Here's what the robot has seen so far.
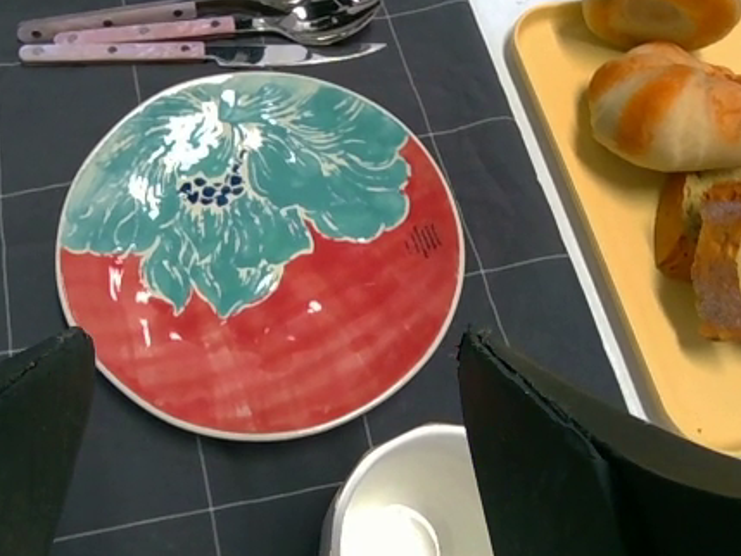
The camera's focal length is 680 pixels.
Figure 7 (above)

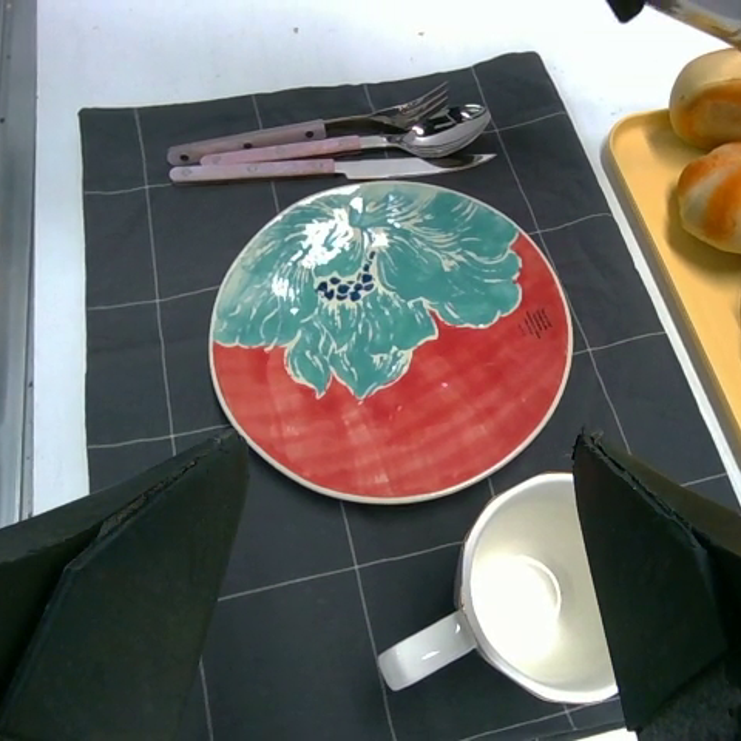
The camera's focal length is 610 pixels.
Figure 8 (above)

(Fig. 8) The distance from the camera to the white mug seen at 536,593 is 31.5 centimeters.
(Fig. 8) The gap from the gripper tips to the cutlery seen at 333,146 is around 35.1 centimeters.
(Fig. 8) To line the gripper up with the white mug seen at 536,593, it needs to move 5.9 centimeters to the right.
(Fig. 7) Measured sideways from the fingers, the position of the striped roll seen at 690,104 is 21.6 centimeters to the right.
